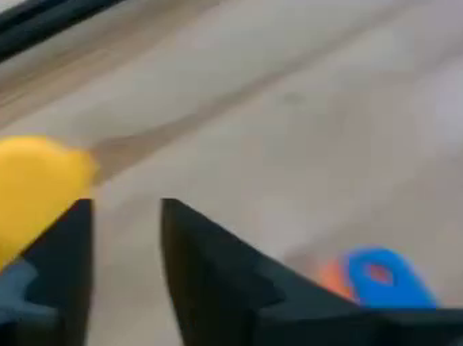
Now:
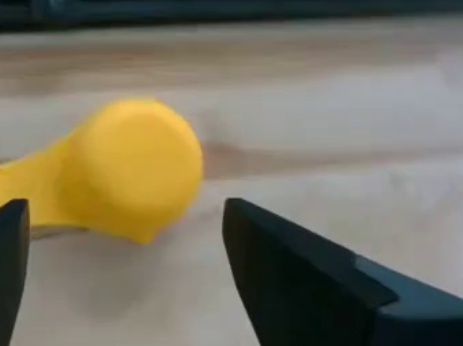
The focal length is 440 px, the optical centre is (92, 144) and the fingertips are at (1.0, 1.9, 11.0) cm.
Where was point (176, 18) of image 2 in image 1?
[13, 46]
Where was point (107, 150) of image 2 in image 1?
out of view
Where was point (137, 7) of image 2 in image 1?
out of view
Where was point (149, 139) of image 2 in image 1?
[19, 177]
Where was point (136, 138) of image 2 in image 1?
[6, 181]
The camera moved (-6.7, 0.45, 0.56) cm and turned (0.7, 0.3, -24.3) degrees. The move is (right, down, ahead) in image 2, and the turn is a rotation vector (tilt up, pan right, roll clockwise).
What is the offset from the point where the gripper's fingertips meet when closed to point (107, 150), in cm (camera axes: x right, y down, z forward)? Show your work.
Match in image 1: out of view, so can't triangulate
Depth by eye ≈ 20.1 cm
Right of the camera = (x - centre x) · depth / focal length = (107 - 92) · 20.1 / 440 = 0.7 cm
Down from the camera = (y - centre y) · depth / focal length = (150 - 144) · 20.1 / 440 = 0.3 cm
From the fingertips = (right, down, depth) - fingertips = (0.7, 0.3, 20.1) - (1.0, 1.9, 11.0) = (-0.3, -1.6, 9.1) cm
Between the fingers? no
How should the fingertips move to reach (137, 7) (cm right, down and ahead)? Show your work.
Match in image 1: out of view, so can't triangulate
Depth by eye ≈ 25.6 cm
Right of the camera = (x - centre x) · depth / focal length = (137 - 92) · 25.6 / 440 = 2.6 cm
Down from the camera = (y - centre y) · depth / focal length = (7 - 144) · 25.6 / 440 = -8.0 cm
From the fingertips = (right, down, depth) - fingertips = (2.6, -8.0, 25.6) - (1.0, 1.9, 11.0) = (1.6, -9.9, 14.6) cm
Between the fingers? no
